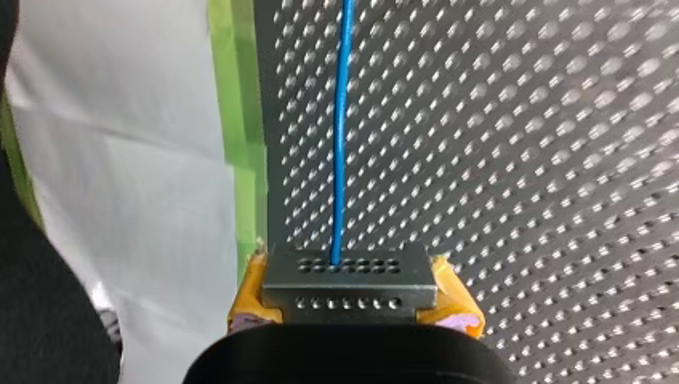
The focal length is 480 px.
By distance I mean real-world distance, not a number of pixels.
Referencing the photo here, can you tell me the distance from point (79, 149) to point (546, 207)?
0.544 meters

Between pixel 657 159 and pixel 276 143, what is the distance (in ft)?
0.969

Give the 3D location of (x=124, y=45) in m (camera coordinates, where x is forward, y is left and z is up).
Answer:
(0.502, 0.226, 0.166)

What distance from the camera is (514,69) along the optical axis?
0.326 meters

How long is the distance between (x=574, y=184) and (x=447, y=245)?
0.107 m

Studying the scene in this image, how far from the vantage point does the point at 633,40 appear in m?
0.290

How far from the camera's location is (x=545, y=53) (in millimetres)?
314

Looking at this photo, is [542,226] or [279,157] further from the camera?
[279,157]

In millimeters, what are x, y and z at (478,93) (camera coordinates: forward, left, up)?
(343, -97, 80)

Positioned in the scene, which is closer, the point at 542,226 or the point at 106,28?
the point at 542,226

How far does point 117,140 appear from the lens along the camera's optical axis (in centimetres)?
55.6

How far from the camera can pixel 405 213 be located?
40.4 cm

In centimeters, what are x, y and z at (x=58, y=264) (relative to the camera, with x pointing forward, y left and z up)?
(71.5, 41.8, -8.8)

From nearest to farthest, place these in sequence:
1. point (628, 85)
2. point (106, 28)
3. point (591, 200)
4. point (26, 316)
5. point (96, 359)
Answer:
point (628, 85) → point (591, 200) → point (106, 28) → point (26, 316) → point (96, 359)

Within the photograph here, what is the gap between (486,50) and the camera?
33.1 cm

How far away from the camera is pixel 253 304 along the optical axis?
0.408ft

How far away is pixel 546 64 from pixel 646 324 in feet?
0.643

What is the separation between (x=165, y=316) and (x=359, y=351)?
62.6 centimetres

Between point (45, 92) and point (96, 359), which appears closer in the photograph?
point (45, 92)

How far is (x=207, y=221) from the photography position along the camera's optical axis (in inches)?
20.93

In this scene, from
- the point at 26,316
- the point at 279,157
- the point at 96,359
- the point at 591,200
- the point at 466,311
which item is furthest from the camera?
the point at 96,359

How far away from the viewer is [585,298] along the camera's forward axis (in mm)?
357

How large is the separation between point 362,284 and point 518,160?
25.9cm
